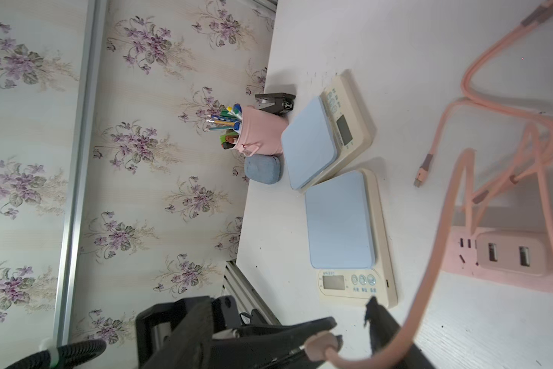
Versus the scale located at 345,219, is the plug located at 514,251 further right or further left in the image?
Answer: Right
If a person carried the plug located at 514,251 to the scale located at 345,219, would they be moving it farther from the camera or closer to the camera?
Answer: Farther
